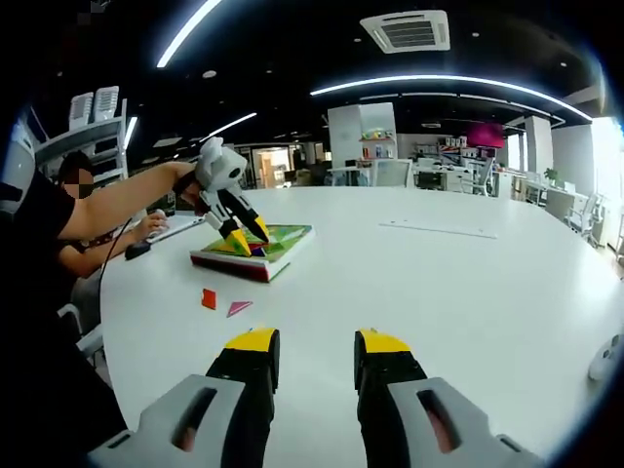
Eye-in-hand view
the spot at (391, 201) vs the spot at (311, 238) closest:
The spot at (311, 238)
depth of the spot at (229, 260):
13.4 in
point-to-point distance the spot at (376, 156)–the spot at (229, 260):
153.7 in
